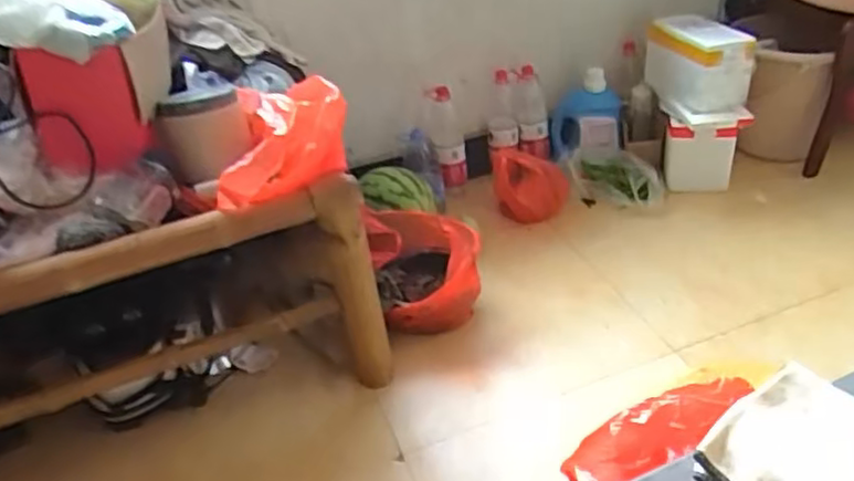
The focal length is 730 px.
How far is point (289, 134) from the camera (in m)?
1.139
